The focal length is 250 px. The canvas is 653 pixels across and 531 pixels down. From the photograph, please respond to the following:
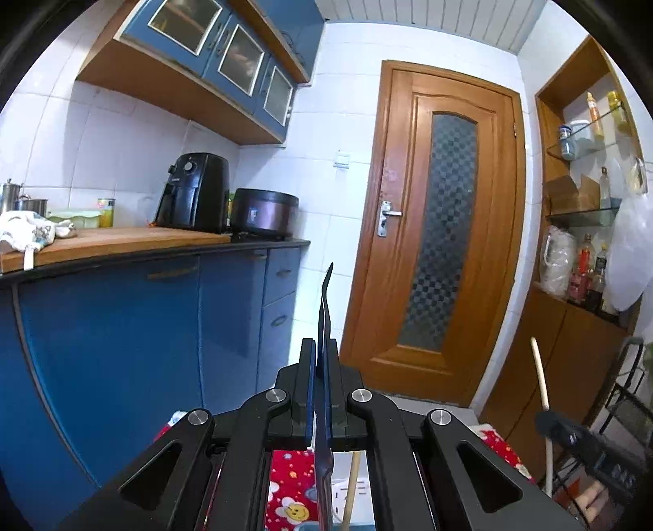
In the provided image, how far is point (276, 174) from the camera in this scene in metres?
1.314

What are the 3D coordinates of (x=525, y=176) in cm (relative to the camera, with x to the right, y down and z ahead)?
(110.5, -55.9, 94.2)

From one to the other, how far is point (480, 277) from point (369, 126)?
3.232 ft

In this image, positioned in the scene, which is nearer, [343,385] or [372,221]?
[343,385]

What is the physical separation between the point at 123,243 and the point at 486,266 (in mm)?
1418

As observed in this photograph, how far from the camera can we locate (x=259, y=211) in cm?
103.2

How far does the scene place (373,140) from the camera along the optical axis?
3.766ft

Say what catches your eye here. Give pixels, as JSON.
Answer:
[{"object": "metal spoon", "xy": [325, 311]}]

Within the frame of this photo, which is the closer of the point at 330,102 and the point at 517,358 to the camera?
the point at 517,358

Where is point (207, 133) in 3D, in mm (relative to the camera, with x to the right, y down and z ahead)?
(-583, -745, 1034)

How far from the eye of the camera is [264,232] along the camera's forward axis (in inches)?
41.49

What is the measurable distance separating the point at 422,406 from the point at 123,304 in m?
1.456

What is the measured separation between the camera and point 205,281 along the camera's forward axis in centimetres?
61.9

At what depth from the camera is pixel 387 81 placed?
105.5 centimetres

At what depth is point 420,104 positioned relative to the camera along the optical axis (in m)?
1.045

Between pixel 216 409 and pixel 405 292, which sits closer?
pixel 216 409

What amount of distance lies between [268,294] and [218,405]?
490mm

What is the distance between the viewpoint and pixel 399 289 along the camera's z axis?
124.4 centimetres
